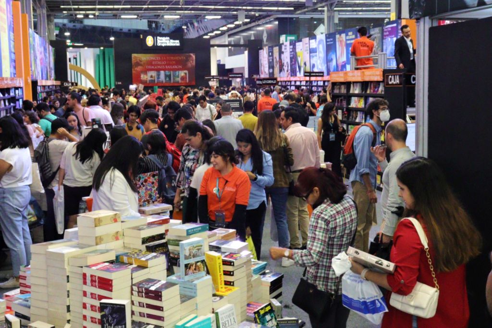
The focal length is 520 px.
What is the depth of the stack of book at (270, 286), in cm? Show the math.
Edge pixels: (268, 272), (268, 301)
Physical size ≈ 17.9 cm
Apparent size = 301 - 272 = 29 px
Distance from the camera = focal length · physical size / apparent size = 520 · 17.9 / 29 = 321.0 cm
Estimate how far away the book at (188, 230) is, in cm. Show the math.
Edge pixels: (168, 233), (208, 226)
Physical size ≈ 22.2 cm
Apparent size = √((208 - 168)² + (233 - 226)²) = 41 px
Distance from the camera = focal length · physical size / apparent size = 520 · 22.2 / 41 = 281.6 cm
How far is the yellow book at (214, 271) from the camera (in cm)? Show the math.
Edge pixels: (212, 251), (216, 291)
Physical size ≈ 21.2 cm
Apparent size = √((216 - 212)² + (291 - 251)²) = 40 px
Distance from the camera = focal length · physical size / apparent size = 520 · 21.2 / 40 = 275.6 cm
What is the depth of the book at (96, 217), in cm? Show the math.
Edge pixels: (77, 222), (120, 214)
Physical size ≈ 21.4 cm
Apparent size = √((120 - 77)² + (222 - 214)²) = 44 px
Distance from the camera = focal length · physical size / apparent size = 520 · 21.4 / 44 = 252.9 cm
